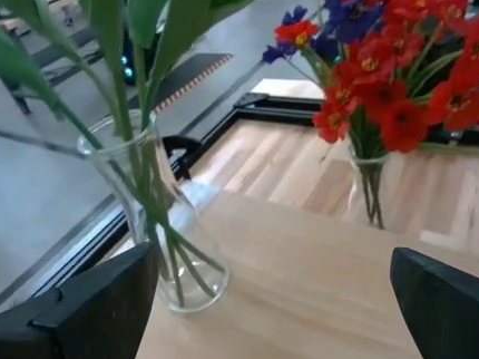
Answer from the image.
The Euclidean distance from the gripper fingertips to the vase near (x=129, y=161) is 5 inches.
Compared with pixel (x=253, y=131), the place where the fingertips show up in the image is lower.
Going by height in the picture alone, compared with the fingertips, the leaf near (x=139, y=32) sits higher.
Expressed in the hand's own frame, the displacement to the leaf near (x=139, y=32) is 2 inches to the left, 3 inches up and 4 inches forward.
